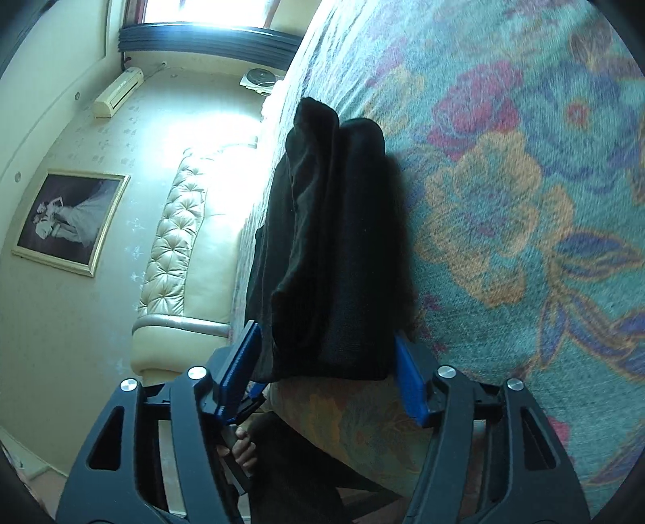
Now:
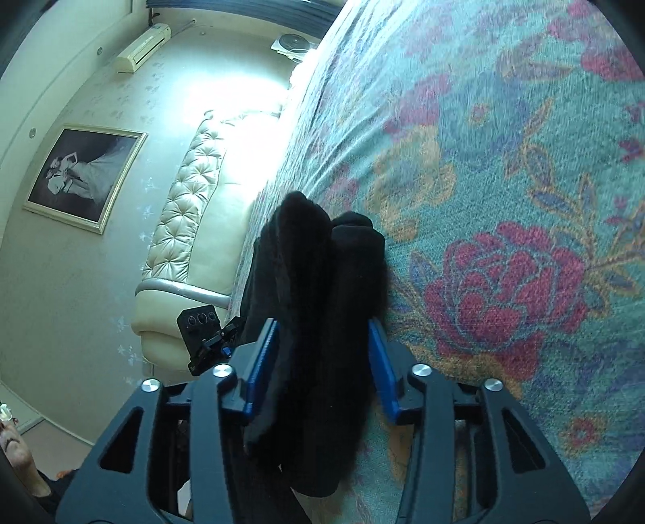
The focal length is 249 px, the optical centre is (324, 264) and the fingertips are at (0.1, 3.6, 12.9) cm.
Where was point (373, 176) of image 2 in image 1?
[365, 114]
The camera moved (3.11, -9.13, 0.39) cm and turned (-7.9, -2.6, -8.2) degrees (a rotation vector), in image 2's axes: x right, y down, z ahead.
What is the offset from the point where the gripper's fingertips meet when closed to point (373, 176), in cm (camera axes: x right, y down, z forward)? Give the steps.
Same point in image 1: (365, 114)
Lens distortion: too large to triangulate
Estimated depth ≈ 17.0 cm
Right of the camera ≈ 3.5 cm
Down from the camera ≈ -6.4 cm
Offset = (right, down, depth) - fingertips = (3.5, -6.4, 17.0) - (0.1, 3.6, 12.9) = (3.4, -10.0, 4.1) cm
Between the fingers? no
